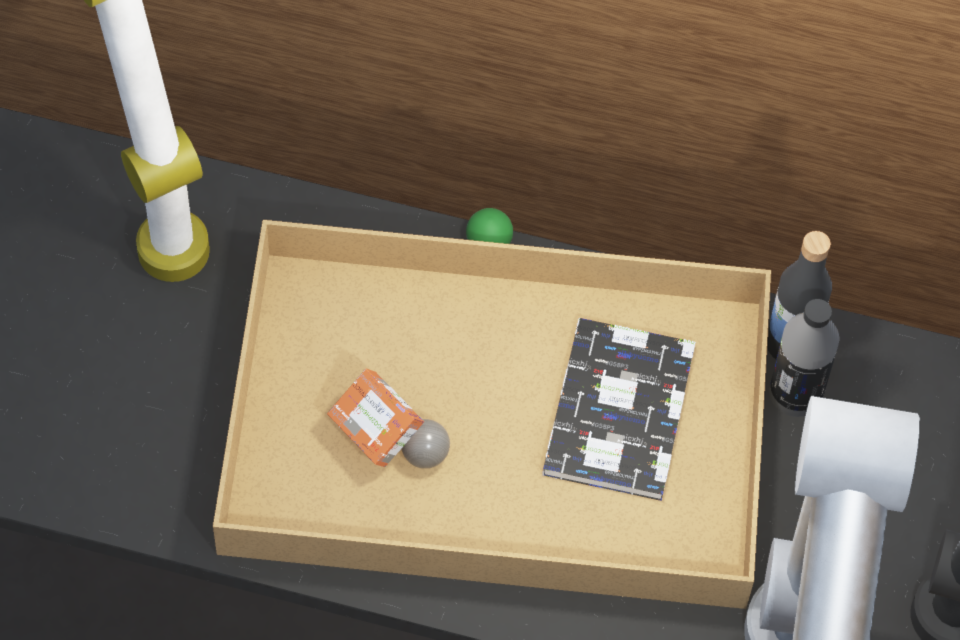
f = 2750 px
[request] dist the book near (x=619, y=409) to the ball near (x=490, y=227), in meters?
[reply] 0.27
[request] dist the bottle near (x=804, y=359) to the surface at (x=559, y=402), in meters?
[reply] 0.29
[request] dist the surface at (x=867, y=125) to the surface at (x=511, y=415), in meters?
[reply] 0.70
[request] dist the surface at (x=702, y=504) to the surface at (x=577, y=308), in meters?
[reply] 0.29
